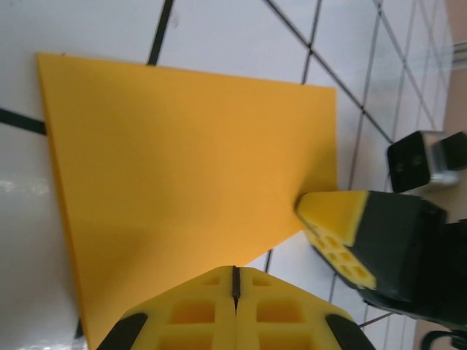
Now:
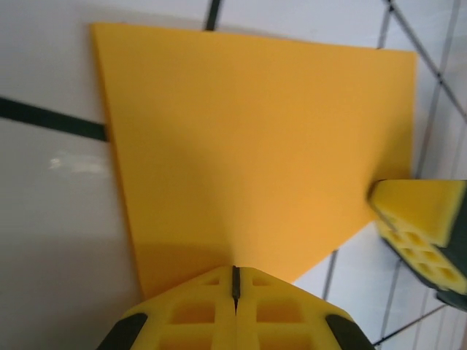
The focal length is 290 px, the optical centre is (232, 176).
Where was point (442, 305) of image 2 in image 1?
[384, 313]
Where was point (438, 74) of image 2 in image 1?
[361, 106]
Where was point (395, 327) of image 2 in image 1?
hidden
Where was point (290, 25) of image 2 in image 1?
[220, 62]
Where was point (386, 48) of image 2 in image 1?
[309, 84]
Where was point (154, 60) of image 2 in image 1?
[105, 84]
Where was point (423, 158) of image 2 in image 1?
[352, 176]
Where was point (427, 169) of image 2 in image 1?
[357, 186]
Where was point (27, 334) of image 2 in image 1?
out of view
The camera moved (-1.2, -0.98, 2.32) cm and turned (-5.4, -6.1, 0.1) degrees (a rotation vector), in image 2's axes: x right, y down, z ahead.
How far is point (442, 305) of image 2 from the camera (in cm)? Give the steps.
Match in image 1: (384, 313)
Lens distortion: small
Corrected for the turn = (384, 313) rotated by (5.4, 6.1, -0.1) degrees = (419, 288)
Shift in x = 419 - 442 = -23 px
Pixels from centre = 419 - 232 = 187 px
Depth = (focal length × move right - pixels from centre × move ahead) / shift = (290 × (-1.2) - 187 × 2.32) / (-23) = (-348 - 433.84) / (-23) = -781.84 / (-23) = 34.0 cm
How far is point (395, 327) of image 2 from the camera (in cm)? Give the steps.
Match in image 1: hidden, so can't triangulate
Estimated depth ≈ 23.1 cm
